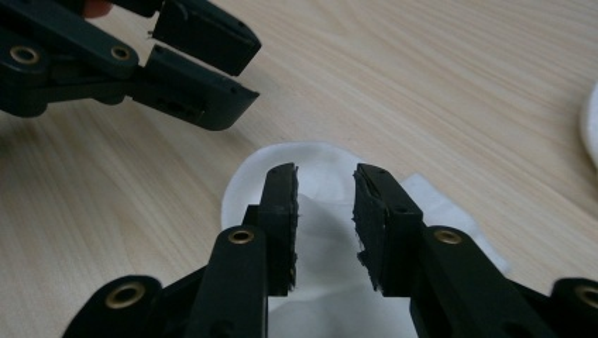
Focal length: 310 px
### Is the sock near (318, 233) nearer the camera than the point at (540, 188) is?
yep

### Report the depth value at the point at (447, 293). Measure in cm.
5.2

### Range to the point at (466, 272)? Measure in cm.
5.5

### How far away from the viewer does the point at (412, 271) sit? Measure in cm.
7.0

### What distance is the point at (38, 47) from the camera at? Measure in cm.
8.3

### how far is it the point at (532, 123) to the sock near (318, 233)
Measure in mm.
135

